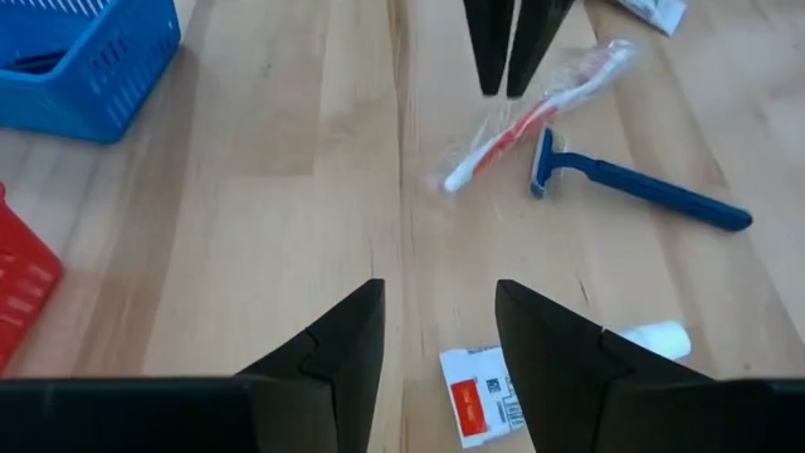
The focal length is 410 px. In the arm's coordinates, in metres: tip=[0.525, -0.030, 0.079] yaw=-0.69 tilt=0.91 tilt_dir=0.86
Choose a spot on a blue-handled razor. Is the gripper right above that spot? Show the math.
Blue-handled razor: pixel (725, 215)
Going straight down, the gripper lands at: (425, 370)
Error right in the picture ≈ 0.156 m
Error up in the picture ≈ 0.075 m
Picture right, in the arm's axes = (cos(yaw), sin(yaw)) = (cos(-0.69), sin(-0.69)) = (0.771, -0.637)
Picture up, in the arm's axes = (-sin(yaw), cos(yaw)) = (0.637, 0.771)
Move = error right × picture right + error up × picture up = 0.156 × (0.771, -0.637) + 0.075 × (0.637, 0.771) = (0.168, -0.042) m
New position = tip + move = (0.525, -0.030) + (0.168, -0.042) = (0.693, -0.072) m
Distance to move = √(0.168² + (-0.042)²) = 0.173 m
Lined up (within 0.02 m)? 0.173 ≥ 0.02, so no
